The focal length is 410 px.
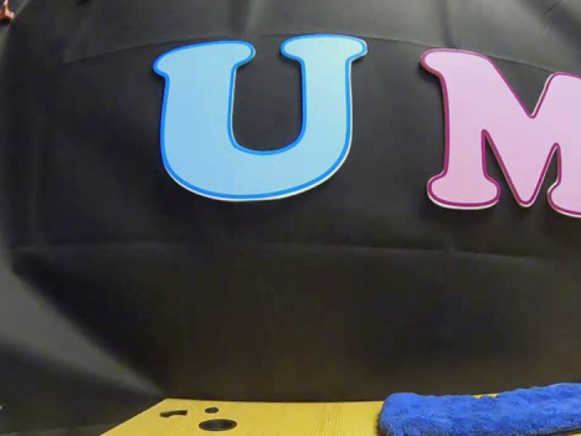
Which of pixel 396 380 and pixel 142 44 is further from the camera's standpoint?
pixel 142 44

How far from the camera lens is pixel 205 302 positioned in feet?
1.92

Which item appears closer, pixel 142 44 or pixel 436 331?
pixel 436 331

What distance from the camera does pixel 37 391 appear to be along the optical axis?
1.722ft

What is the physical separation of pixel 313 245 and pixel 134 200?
291 millimetres

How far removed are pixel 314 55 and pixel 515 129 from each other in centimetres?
35.0

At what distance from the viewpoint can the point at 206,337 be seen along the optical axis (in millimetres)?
580

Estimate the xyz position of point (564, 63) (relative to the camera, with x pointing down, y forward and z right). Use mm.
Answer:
(-387, 592, 501)

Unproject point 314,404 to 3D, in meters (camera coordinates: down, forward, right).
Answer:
(0.332, 0.563, 0.035)

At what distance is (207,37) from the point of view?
62.6 centimetres

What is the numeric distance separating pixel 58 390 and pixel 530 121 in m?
0.95

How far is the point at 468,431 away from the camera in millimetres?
361

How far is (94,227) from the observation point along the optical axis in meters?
0.60

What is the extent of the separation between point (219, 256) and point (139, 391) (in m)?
0.30

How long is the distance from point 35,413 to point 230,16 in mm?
850

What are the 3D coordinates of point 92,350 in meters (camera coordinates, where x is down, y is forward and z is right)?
(0.231, 0.578, -0.342)

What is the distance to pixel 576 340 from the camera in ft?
1.74

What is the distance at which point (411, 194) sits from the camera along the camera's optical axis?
57.9 centimetres

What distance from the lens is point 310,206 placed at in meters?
0.59

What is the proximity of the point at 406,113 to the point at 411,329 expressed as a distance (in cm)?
38.5
